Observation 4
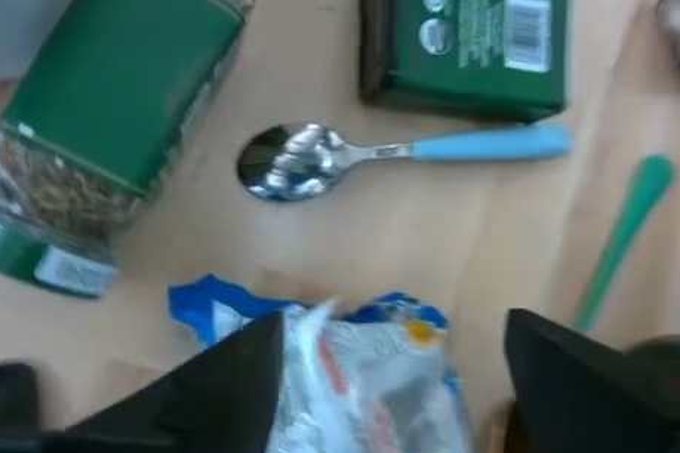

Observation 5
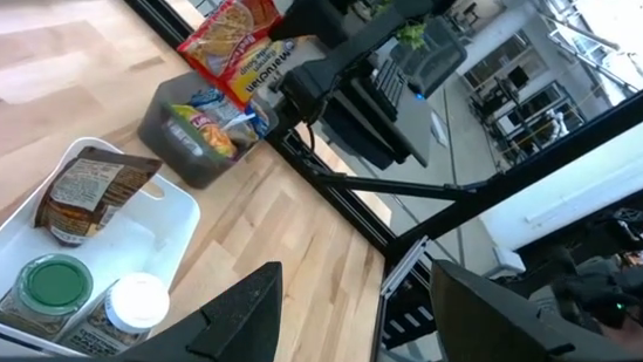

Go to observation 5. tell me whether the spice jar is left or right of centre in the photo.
Left
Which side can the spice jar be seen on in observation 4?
Left
